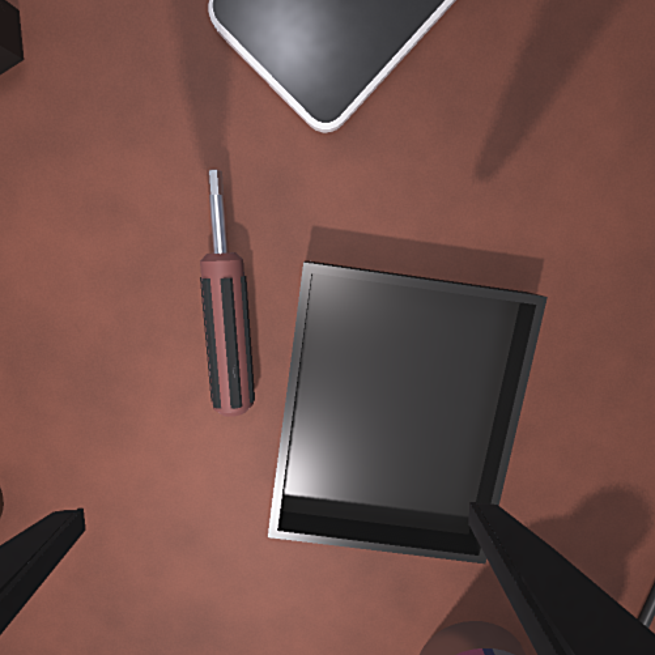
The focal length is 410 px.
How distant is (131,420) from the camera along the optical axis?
0.658 feet

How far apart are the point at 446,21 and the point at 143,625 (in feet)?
1.060

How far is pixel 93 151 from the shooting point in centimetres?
17.6

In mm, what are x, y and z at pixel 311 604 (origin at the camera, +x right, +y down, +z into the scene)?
(-8, 144, 222)

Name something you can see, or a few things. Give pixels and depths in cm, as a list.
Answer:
- tray (400, 409): 19.7 cm
- screwdriver (225, 314): 17.1 cm

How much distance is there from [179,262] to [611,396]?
0.212 m

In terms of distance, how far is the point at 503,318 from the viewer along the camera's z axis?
0.616 feet

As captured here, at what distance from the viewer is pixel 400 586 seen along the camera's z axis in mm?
220

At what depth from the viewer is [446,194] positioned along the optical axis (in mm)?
179

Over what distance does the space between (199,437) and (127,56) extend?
0.558ft

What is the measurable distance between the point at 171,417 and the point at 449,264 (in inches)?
5.85

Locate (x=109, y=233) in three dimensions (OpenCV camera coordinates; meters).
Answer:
(-0.097, -0.042, 0.183)

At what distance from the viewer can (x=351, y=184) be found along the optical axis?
179mm

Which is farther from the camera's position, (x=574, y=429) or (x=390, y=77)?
(x=574, y=429)

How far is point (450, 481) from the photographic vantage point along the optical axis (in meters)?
0.204

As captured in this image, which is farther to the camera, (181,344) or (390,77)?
(181,344)

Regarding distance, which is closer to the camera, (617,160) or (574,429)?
(617,160)

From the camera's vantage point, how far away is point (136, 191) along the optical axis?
179 millimetres
